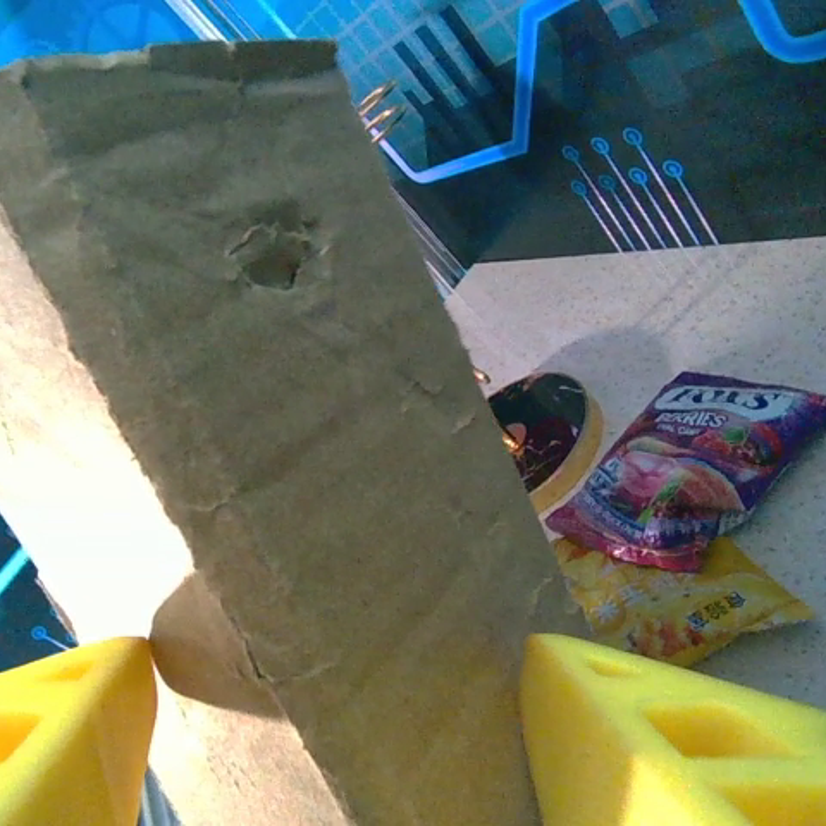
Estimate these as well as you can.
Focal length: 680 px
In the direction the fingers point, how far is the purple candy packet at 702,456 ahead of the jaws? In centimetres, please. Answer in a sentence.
Counting only the direction the gripper points, the purple candy packet at 702,456 is ahead of the jaw tips by 28.7 centimeters.
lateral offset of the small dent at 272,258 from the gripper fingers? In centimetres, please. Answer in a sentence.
The lateral shift required before the jaws line up with the small dent at 272,258 is 0.8 centimeters to the left.
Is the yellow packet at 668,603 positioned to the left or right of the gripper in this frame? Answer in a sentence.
Horizontally, the yellow packet at 668,603 is offset from the gripper to the right.
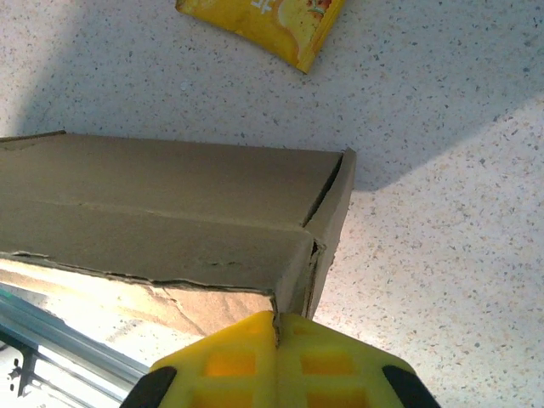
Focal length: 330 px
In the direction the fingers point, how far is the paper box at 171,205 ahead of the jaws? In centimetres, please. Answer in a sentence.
Counting only the direction the gripper points, the paper box at 171,205 is ahead of the jaw tips by 6.0 centimeters.
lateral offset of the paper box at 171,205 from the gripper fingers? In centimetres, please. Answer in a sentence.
The lateral shift required before the jaws line up with the paper box at 171,205 is 4.5 centimeters to the left.
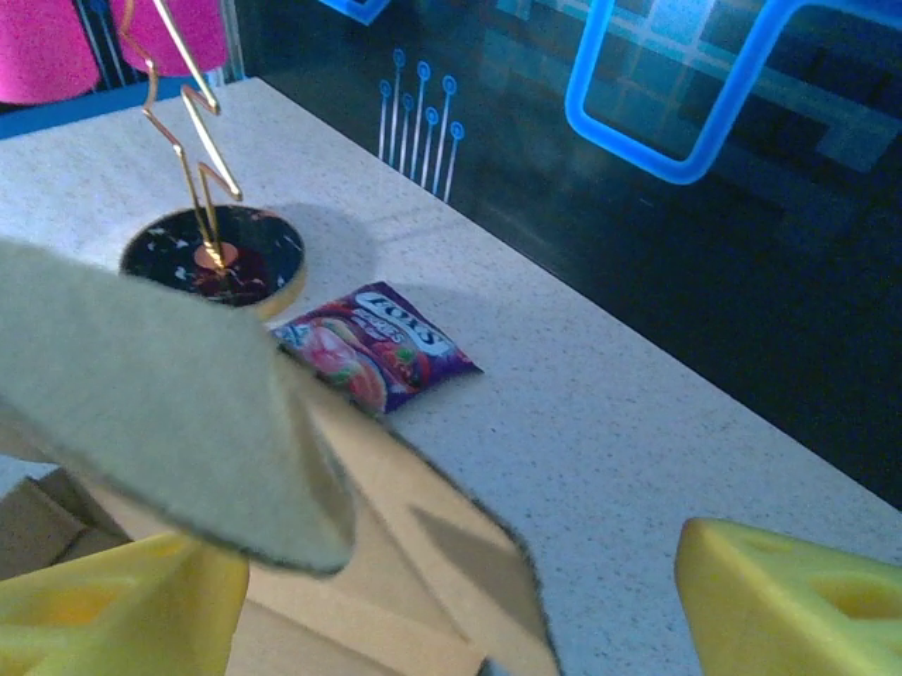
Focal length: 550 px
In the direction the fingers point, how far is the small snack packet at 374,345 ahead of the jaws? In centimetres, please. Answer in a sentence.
Counting only the direction the gripper points, the small snack packet at 374,345 is ahead of the jaw tips by 29.6 centimeters.
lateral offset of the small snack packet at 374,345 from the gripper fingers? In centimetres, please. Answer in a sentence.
The lateral shift required before the jaws line up with the small snack packet at 374,345 is 6.1 centimeters to the left.
